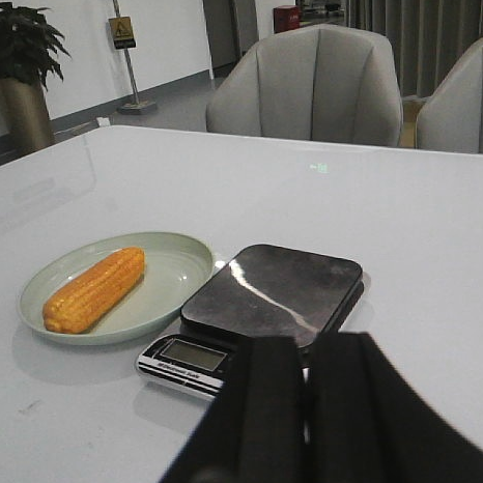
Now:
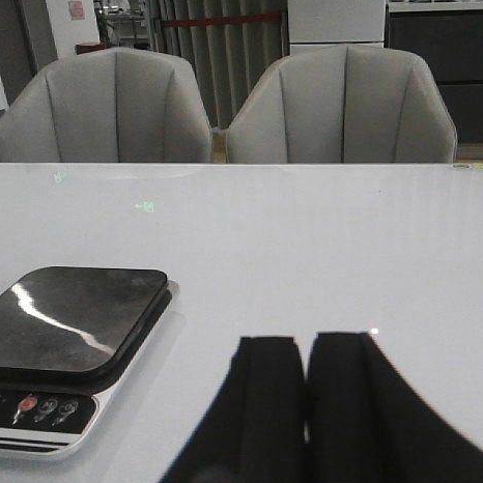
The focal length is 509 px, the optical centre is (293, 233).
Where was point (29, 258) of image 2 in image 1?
[241, 229]
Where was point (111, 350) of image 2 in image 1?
[315, 332]
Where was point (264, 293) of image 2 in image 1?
[451, 296]
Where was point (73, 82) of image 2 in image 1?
[278, 58]
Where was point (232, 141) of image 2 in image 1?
[424, 123]
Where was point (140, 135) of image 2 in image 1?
[333, 111]
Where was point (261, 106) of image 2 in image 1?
[459, 87]
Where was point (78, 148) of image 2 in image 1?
[276, 121]
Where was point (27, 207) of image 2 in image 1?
[238, 180]
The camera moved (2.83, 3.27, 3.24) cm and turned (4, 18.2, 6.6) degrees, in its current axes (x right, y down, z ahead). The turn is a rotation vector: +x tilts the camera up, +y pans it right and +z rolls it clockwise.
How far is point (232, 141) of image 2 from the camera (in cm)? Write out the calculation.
Match in image 1: (424, 123)
Lens distortion: small
Corrected for the turn = (424, 123) rotated by (-4, -18.2, -6.6) degrees = (248, 158)
Disparity in y = 158 - 141 = 17 px
Pixels from centre = 158 - 233 = -75 px
Depth = (focal length * move down - pixels from centre * move ahead) / disparity = (509 * 3.27 - (-75) * 3.24) / 17 = (1664.43 - (-243)) / 17 = 1907.43 / 17 = 112.2 cm
